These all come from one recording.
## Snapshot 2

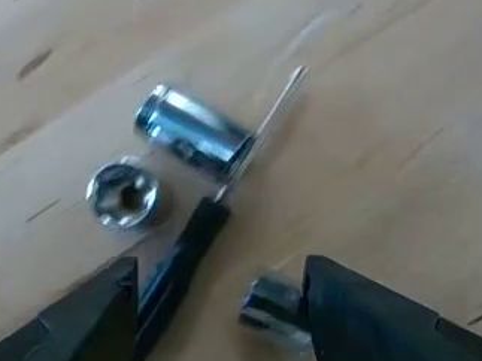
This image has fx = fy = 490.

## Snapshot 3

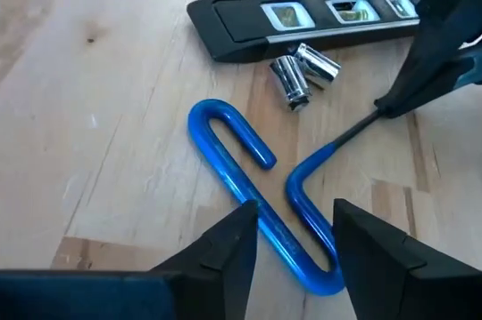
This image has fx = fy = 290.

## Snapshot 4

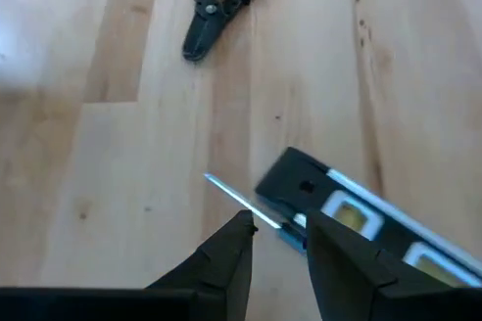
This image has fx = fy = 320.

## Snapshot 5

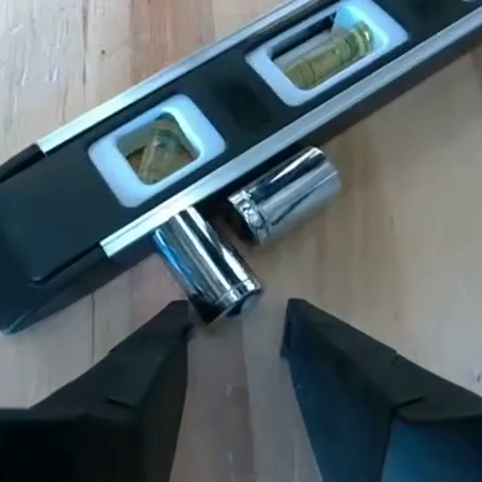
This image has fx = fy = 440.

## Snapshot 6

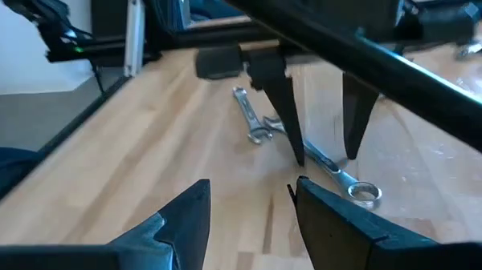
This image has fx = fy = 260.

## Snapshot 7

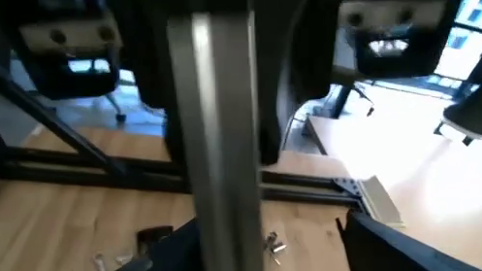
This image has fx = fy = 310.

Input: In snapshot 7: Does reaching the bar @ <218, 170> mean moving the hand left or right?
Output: left
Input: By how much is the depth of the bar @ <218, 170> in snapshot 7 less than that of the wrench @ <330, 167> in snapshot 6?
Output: 139 mm
